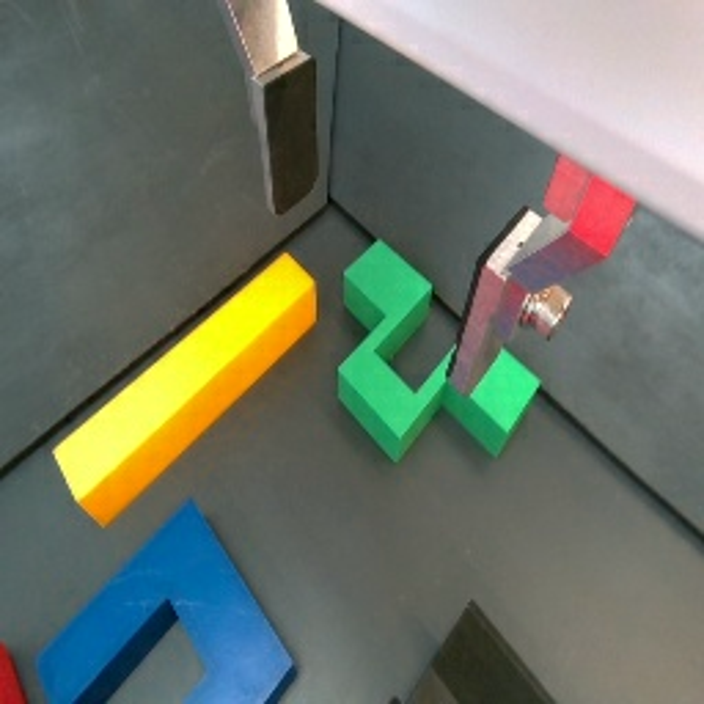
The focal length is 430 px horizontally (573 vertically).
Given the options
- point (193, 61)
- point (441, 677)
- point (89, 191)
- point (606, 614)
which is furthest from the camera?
point (193, 61)

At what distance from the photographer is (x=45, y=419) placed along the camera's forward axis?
31.6cm

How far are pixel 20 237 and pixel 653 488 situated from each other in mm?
465

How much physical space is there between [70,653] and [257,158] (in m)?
0.310

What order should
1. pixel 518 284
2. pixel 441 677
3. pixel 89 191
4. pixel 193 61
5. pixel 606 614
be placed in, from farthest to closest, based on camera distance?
1. pixel 193 61
2. pixel 89 191
3. pixel 606 614
4. pixel 441 677
5. pixel 518 284

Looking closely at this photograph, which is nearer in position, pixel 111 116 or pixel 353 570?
pixel 353 570

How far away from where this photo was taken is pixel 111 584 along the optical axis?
24.7 cm

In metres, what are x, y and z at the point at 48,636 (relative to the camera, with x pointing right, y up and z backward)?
(-0.181, -0.130, -0.262)

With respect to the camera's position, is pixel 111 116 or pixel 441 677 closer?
pixel 441 677

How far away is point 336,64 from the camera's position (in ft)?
1.428

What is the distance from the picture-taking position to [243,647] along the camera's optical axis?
0.763ft

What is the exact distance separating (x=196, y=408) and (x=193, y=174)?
0.508 feet

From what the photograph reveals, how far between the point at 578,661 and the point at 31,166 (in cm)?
43.7

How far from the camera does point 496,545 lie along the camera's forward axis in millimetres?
287

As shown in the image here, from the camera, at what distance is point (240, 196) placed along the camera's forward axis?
0.386 meters

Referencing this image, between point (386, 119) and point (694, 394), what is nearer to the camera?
point (694, 394)

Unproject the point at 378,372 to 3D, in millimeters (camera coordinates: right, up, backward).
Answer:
(25, -10, -314)

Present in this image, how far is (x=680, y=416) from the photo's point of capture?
29.0 cm

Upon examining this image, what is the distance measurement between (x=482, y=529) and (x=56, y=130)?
1.212 ft

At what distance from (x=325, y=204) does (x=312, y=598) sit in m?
0.288

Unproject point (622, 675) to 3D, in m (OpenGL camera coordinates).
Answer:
(0.166, -0.143, -0.253)

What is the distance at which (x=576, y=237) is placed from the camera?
0.097 metres

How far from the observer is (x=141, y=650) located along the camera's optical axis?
0.819ft
